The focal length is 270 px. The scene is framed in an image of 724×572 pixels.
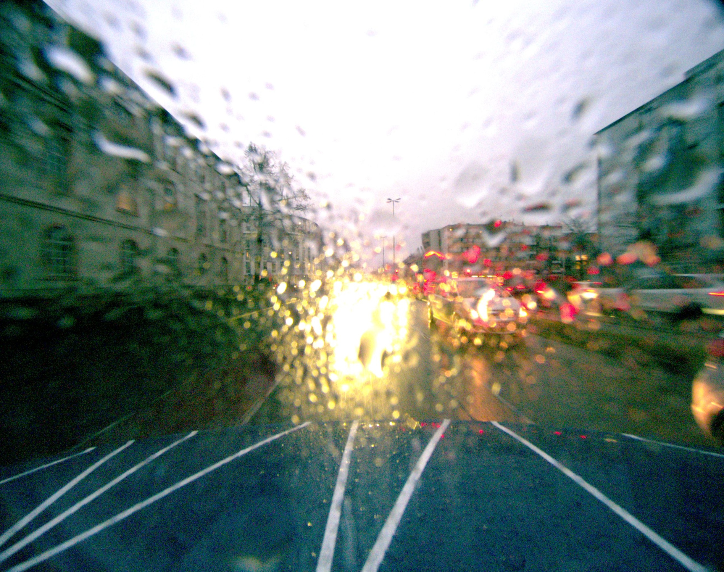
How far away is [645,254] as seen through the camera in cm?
2295

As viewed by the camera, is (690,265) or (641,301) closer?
(641,301)

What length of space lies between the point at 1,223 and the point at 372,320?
1425 centimetres

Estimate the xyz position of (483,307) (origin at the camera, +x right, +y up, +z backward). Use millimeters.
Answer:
(3158, -564, -7159)

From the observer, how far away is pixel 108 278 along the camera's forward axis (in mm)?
13616

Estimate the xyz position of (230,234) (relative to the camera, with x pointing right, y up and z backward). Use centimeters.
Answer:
(-1334, 518, -2690)

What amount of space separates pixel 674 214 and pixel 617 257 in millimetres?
6432

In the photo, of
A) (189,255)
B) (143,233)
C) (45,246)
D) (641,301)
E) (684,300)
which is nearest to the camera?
(684,300)

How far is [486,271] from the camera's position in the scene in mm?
38156

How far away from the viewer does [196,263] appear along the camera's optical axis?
2108 centimetres

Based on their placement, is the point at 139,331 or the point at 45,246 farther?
the point at 45,246

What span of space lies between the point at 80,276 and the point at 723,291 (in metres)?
24.0

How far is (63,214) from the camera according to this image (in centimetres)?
1153

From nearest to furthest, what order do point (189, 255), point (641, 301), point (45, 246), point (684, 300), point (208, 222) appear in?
point (684, 300)
point (641, 301)
point (45, 246)
point (189, 255)
point (208, 222)

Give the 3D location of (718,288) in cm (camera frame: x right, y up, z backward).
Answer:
(1047, -7, -816)

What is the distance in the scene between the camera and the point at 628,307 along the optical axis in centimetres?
1054

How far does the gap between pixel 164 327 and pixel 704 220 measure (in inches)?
1518

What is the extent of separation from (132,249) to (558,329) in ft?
68.7

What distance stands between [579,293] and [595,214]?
27.4 m

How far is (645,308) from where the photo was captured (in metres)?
9.91

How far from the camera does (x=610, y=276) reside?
89.5 ft

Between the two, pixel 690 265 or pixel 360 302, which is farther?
pixel 690 265

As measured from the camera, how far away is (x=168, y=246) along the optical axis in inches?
709
